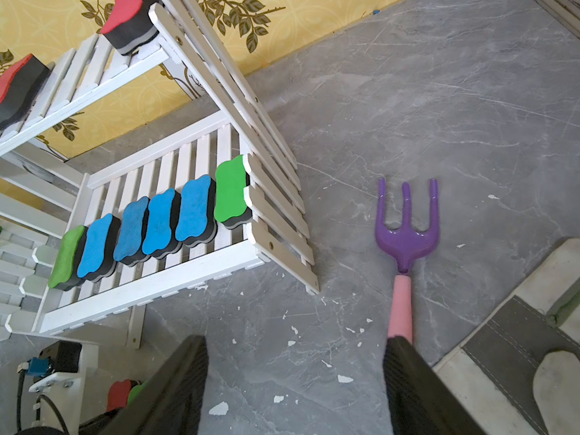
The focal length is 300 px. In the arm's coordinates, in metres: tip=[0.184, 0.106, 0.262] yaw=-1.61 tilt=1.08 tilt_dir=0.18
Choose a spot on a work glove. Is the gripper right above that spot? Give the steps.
Work glove: at (566, 357)
Spot straight below the gripper: (390, 378)
Error right in the picture ≈ 0.146 m
Error up in the picture ≈ 0.013 m
Picture right, in the arm's axes = (cos(yaw), sin(yaw)) = (cos(-1.61), sin(-1.61)) = (-0.039, -0.999)
Picture up, in the arm's axes = (-sin(yaw), cos(yaw)) = (0.999, -0.039)
Move = error right × picture right + error up × picture up = 0.146 × (-0.039, -0.999) + 0.013 × (0.999, -0.039) = (0.007, -0.146) m
Goal = tip + move = (0.184, 0.106) + (0.007, -0.146) = (0.191, -0.040) m
Length of the move = √(0.007² + (-0.146)²) = 0.146 m
Lined up (within 0.02 m)? 0.146 ≥ 0.02, so no
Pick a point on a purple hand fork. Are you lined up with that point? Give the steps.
Purple hand fork: at (407, 228)
Spot straight below the gripper: (390, 378)
Error right in the picture ≈ 0.044 m
Error up in the picture ≈ 0.143 m
Picture right, in the arm's axes = (cos(yaw), sin(yaw)) = (cos(-1.61), sin(-1.61)) = (-0.039, -0.999)
Picture up, in the arm's axes = (-sin(yaw), cos(yaw)) = (0.999, -0.039)
Move = error right × picture right + error up × picture up = 0.044 × (-0.039, -0.999) + 0.143 × (0.999, -0.039) = (0.141, -0.050) m
Goal = tip + move = (0.184, 0.106) + (0.141, -0.050) = (0.325, 0.056) m
Length of the move = √(0.141² + (-0.050)²) = 0.150 m
Lined up (within 0.02 m)? 0.150 ≥ 0.02, so no
